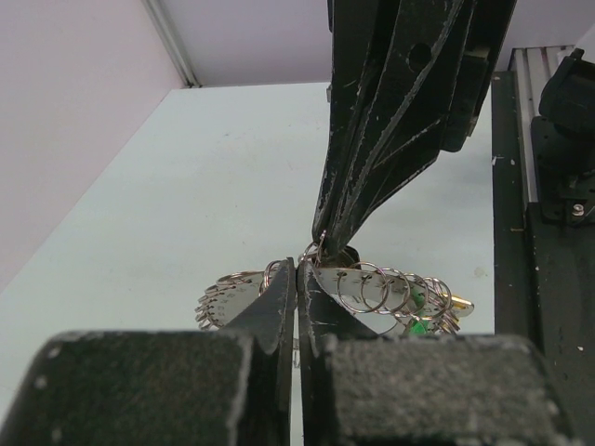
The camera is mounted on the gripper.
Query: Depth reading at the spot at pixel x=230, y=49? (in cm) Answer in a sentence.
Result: The range from the camera to the spot at pixel x=230, y=49 is 84.0 cm.
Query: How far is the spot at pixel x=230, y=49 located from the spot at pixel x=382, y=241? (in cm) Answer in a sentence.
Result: Measured in 3D, the distance from the spot at pixel x=230, y=49 to the spot at pixel x=382, y=241 is 62.6 cm.
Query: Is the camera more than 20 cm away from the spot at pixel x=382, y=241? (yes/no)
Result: Yes
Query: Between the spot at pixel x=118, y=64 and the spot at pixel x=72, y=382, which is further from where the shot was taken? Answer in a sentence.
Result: Of the two, the spot at pixel x=72, y=382 and the spot at pixel x=118, y=64, the farther is the spot at pixel x=118, y=64.
